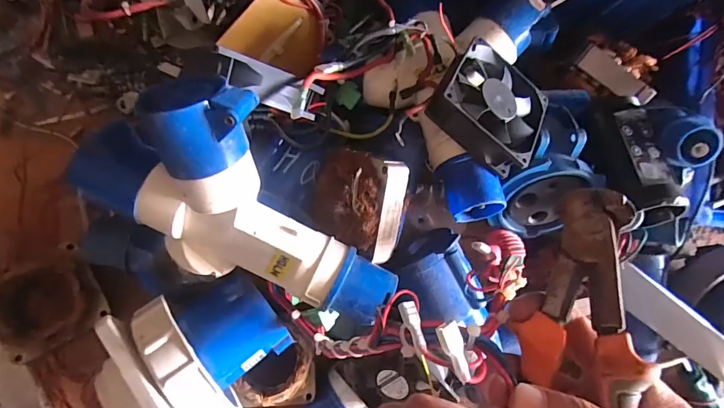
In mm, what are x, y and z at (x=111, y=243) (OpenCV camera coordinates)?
(-219, 34, 364)

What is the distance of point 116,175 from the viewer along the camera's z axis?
0.269 metres

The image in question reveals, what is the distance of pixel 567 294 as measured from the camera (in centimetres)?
19.5

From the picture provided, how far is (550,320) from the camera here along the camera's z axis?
19.2cm

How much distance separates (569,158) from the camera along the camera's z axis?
1.076 feet

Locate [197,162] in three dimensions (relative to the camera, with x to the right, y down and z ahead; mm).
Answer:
(-92, -23, 233)

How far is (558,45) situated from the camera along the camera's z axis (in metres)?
0.411

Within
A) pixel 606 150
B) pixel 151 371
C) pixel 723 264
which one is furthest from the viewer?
pixel 723 264

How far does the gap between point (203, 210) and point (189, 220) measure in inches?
1.77

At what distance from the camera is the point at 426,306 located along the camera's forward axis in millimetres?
324

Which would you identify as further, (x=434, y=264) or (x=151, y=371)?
(x=434, y=264)

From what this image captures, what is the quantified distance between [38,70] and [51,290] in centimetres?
21.4

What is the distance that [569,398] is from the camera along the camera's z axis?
164 mm

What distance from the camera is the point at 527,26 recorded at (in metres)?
0.352

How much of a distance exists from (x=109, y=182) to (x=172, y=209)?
0.146 feet

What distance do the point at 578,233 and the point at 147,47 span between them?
16.40 inches

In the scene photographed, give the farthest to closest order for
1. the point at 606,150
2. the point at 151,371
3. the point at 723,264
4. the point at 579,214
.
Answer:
the point at 723,264 > the point at 606,150 > the point at 151,371 > the point at 579,214

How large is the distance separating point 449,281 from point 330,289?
9.9 centimetres

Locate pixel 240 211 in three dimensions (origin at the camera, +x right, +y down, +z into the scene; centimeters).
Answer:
(-7.8, 0.5, 26.8)

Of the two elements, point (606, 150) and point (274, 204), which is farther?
point (606, 150)

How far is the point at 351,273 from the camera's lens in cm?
28.2

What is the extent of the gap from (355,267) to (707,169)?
1.036 ft
